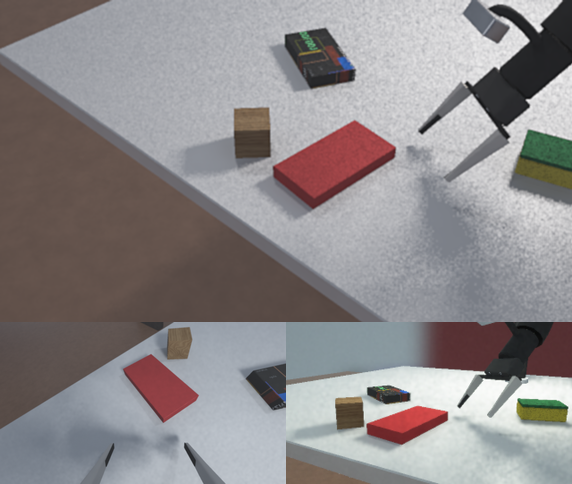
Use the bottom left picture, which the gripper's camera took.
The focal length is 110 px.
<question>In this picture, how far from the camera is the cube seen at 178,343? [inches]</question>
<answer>9.7</answer>
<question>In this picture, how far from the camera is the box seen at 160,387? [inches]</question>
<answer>8.7</answer>
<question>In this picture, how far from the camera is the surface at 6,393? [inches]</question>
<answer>51.0</answer>
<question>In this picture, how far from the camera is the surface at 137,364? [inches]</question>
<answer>10.2</answer>
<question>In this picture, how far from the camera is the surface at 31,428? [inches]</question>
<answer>9.2</answer>
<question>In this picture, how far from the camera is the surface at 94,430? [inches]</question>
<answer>8.4</answer>
